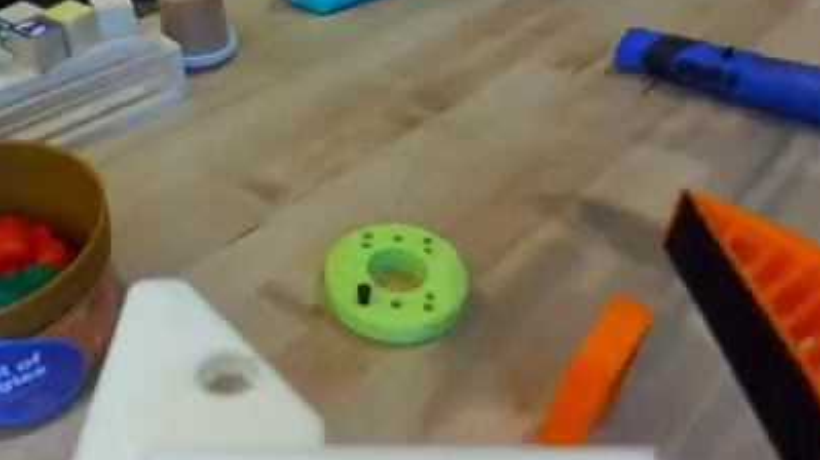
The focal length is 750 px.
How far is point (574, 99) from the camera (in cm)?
65.2
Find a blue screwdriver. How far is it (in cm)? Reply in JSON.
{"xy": [814, 95], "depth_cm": 60.2}
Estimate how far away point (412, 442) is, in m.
0.39
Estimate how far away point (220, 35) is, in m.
0.68
